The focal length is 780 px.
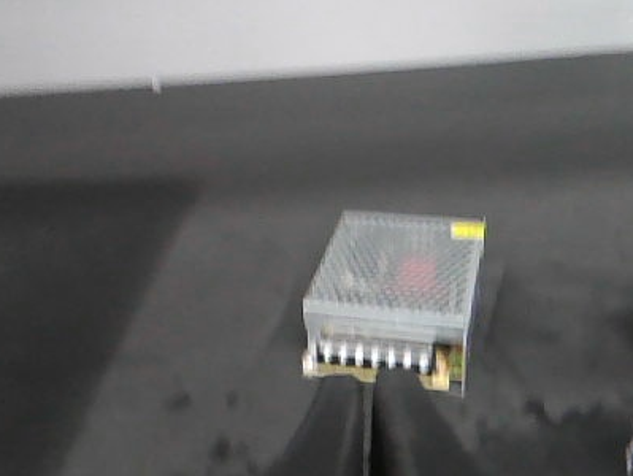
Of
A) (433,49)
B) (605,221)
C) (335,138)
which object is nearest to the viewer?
(605,221)

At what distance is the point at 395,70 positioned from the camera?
0.879m

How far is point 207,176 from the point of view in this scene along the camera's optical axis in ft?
2.279

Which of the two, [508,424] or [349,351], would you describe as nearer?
[508,424]

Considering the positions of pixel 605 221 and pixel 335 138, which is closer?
pixel 605 221

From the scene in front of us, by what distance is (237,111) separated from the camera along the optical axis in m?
0.813

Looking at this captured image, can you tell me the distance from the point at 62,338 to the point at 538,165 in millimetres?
400

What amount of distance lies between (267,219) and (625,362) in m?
0.292

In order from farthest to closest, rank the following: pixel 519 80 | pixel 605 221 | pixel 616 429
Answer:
pixel 519 80, pixel 605 221, pixel 616 429

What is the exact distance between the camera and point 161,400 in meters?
0.460

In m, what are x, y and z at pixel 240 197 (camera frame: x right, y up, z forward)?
(-0.063, 0.034, 0.658)

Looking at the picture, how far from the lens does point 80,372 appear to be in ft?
1.602

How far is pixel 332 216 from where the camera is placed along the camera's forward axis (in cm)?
61.9

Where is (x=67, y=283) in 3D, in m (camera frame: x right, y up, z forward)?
(-0.176, -0.032, 0.572)

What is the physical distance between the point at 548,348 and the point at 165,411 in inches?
8.92

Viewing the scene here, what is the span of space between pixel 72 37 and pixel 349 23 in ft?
0.988

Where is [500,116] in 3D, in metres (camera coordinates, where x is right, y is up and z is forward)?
(0.179, 0.118, 0.751)

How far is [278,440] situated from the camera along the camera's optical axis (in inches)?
16.75

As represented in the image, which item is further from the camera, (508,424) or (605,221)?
(605,221)

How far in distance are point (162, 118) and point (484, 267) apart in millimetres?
410

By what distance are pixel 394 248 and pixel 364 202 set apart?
0.136 m

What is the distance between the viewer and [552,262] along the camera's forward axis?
1.772ft

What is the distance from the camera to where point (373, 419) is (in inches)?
4.21
